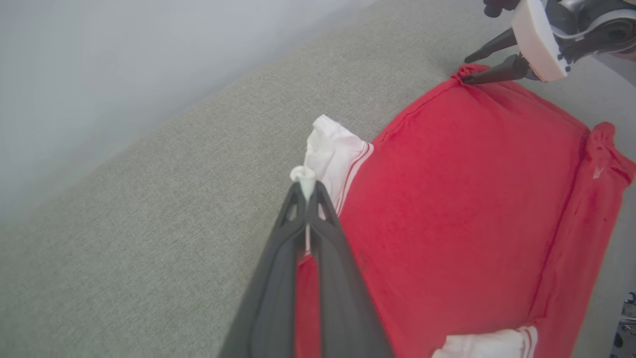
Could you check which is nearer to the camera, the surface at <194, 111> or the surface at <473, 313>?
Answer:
The surface at <473, 313>
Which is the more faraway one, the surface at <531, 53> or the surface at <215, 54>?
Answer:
The surface at <215, 54>
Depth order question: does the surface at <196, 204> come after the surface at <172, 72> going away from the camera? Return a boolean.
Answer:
False
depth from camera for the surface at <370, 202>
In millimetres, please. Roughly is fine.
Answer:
244 millimetres
